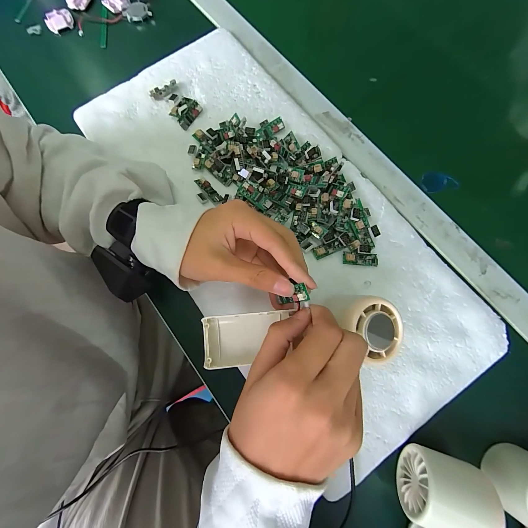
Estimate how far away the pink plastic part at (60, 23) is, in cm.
37.9
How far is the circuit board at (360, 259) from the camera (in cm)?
27.0
